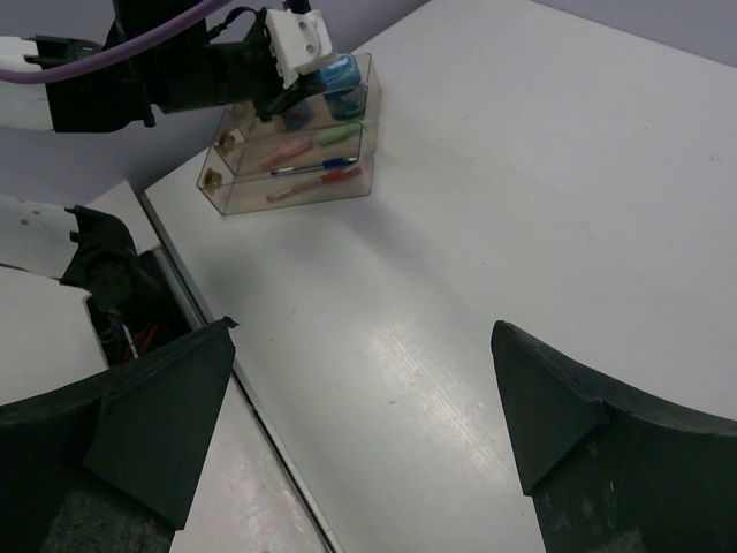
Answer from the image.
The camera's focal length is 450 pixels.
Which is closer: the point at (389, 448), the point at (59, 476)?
The point at (59, 476)
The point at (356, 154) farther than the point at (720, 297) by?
23.0 cm
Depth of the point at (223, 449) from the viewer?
45.3 cm
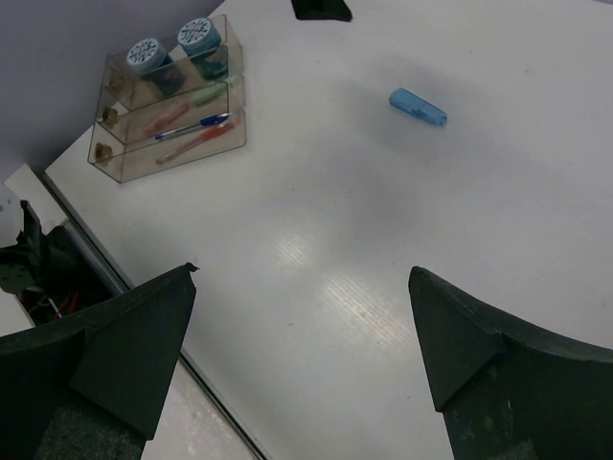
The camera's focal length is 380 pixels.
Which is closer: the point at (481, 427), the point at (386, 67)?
The point at (481, 427)
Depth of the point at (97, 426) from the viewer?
8.5 cm
